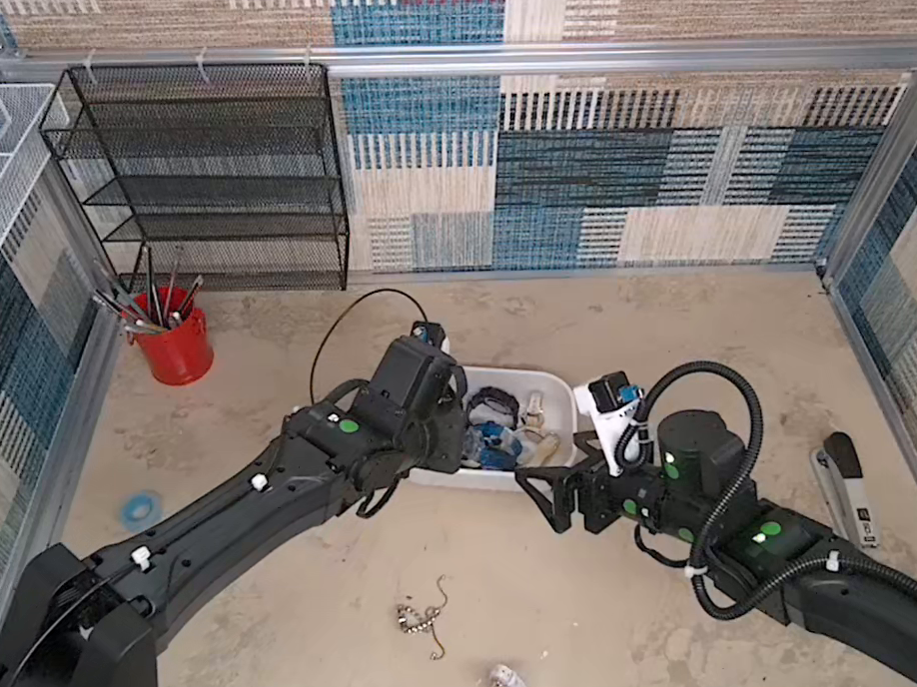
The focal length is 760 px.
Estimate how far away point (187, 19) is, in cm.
92.4
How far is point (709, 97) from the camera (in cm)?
103.7
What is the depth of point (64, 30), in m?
0.931
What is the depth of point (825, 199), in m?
1.171
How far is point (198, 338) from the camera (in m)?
1.076
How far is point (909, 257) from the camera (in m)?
1.076
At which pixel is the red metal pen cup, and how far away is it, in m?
(180, 352), 1.066 m
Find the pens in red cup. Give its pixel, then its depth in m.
(157, 317), 1.066 m
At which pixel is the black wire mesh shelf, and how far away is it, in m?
(208, 171), 1.109 m
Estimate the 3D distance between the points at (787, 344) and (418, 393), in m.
0.731
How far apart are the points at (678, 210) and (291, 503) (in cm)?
86.6
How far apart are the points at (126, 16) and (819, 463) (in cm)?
104.4
